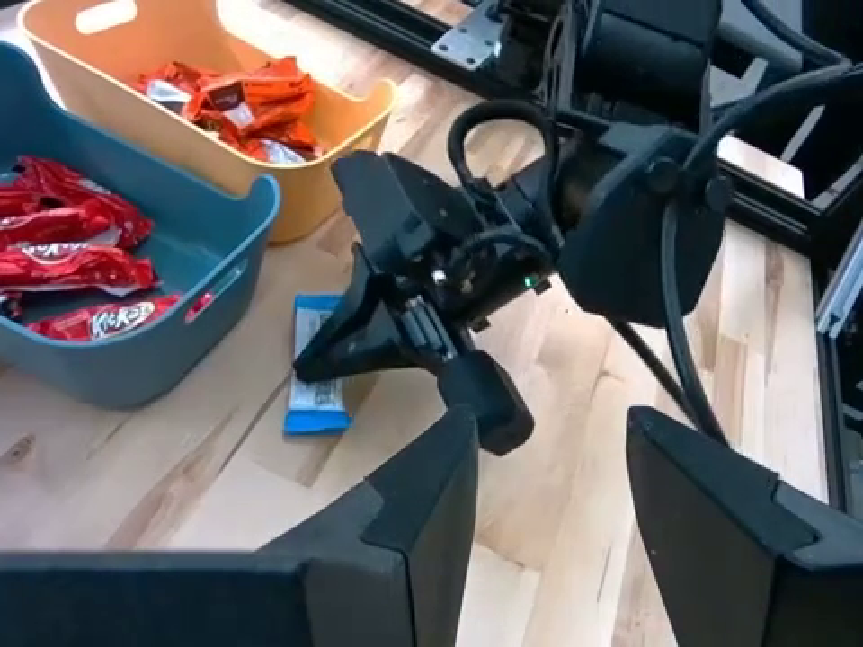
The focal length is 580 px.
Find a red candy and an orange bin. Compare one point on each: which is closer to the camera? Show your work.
Red candy: at (62, 266), depth: about 31.1 cm
Orange bin: at (162, 44), depth: about 42.0 cm
Depths: 31.1 < 42.0
Closer to the camera: red candy
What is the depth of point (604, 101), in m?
0.26
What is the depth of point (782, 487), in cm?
7.2
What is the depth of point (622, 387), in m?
0.42
